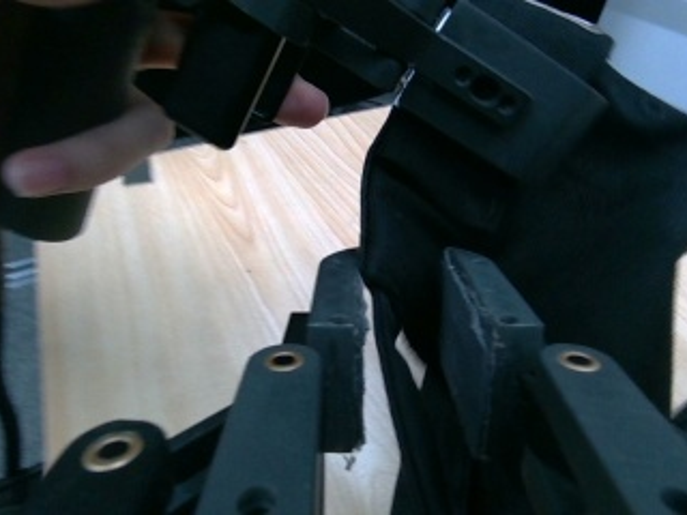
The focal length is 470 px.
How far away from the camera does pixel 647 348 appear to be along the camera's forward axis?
116 mm

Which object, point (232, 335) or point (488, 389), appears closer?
point (488, 389)

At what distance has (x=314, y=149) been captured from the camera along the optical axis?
40.2 centimetres

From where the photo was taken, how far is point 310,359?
0.071 meters

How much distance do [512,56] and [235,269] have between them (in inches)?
9.46

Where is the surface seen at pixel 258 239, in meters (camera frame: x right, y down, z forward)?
(-0.057, -0.012, 0.319)

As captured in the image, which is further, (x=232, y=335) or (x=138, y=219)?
(x=138, y=219)

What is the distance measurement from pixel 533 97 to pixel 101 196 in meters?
0.349

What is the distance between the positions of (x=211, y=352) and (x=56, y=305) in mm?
103

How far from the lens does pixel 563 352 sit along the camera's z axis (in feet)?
0.230

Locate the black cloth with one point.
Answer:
(595,215)

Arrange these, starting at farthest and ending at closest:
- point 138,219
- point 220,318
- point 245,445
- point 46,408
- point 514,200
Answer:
point 138,219 → point 220,318 → point 46,408 → point 514,200 → point 245,445

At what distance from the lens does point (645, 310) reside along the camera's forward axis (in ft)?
0.374

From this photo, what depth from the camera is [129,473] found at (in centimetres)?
5.5

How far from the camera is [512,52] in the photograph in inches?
3.34

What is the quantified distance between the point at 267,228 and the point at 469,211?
231 millimetres

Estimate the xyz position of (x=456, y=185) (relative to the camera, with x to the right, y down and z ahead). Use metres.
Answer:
(0.027, -0.017, 0.111)

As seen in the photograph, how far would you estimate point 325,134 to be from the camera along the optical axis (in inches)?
16.63
